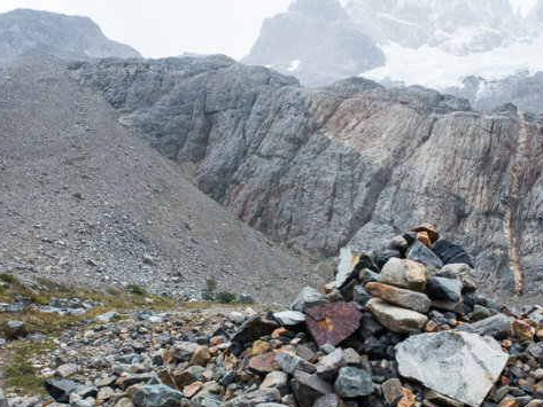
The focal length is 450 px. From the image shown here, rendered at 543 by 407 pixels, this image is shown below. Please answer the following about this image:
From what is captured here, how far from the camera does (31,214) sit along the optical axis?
42322 mm

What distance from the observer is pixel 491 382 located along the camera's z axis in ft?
19.3

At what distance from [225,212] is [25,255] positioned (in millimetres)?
35325

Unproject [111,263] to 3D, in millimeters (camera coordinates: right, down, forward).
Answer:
(-13300, 5123, 38617)

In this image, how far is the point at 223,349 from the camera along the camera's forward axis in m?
8.26

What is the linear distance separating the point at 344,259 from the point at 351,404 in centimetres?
392

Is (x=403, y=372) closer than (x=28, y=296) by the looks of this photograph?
Yes

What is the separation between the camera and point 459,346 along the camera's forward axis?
6.32 metres

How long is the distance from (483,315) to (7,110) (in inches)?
2872

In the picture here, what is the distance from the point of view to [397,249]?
980 centimetres

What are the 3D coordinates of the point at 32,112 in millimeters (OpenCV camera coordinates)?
(-34395, -12942, 68841)

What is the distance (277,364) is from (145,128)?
7508 centimetres

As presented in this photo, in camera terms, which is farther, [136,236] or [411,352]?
[136,236]

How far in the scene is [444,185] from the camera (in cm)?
6082

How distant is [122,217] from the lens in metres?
49.2

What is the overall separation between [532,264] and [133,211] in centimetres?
4810

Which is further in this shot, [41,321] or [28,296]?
[28,296]

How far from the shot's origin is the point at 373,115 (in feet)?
229

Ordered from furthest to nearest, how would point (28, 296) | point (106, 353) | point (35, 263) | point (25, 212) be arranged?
point (25, 212) > point (35, 263) > point (28, 296) > point (106, 353)

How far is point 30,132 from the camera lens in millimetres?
62838

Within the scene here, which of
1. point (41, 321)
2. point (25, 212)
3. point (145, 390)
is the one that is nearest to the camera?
point (145, 390)

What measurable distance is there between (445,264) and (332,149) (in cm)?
5899

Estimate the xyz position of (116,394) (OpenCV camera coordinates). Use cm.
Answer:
(-236, 295, 689)
